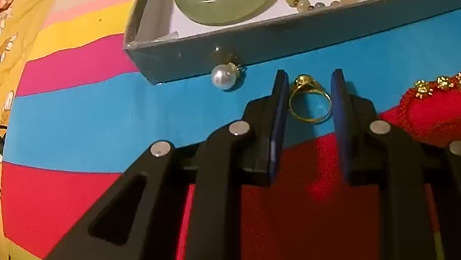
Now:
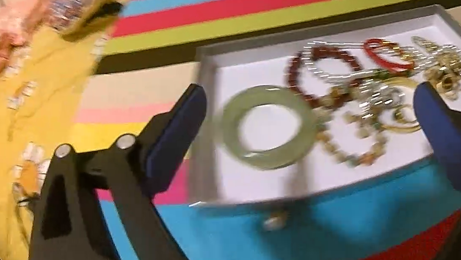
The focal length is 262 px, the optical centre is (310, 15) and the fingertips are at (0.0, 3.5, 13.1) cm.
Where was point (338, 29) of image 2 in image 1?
out of view
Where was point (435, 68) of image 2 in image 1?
out of view
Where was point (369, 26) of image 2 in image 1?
out of view
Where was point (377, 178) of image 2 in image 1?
[346, 13]
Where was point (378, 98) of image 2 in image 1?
out of view
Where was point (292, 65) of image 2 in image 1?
out of view
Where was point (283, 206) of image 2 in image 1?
[234, 55]
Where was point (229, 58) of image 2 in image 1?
out of view
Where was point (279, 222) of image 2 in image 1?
[230, 79]
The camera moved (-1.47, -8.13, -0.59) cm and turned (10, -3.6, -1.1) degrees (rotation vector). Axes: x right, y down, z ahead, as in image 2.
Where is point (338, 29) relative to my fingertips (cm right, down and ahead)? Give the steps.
Same point in image 1: out of view, so can't triangulate
Depth: about 28.3 cm
Right of the camera = (x - centre x) * depth / focal length = (338 - 310) * 28.3 / 262 = 3.0 cm
Down from the camera = (y - centre y) * depth / focal length = (29 - 15) * 28.3 / 262 = 1.5 cm
From the fingertips = (right, down, depth) - fingertips = (3.0, 1.5, 28.3) - (0.0, 3.5, 13.1) = (3.0, -2.0, 15.2) cm
Is that point where the fingertips would close? no
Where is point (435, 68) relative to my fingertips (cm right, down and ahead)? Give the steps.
Same point in image 1: out of view, so can't triangulate
Depth: about 22.9 cm
Right of the camera: about 12.0 cm
Down from the camera: about 5.2 cm
From the fingertips = (right, down, depth) - fingertips = (12.0, 5.2, 22.9) - (0.0, 3.5, 13.1) = (12.0, 1.7, 9.8) cm
Is that point where the fingertips would close? no
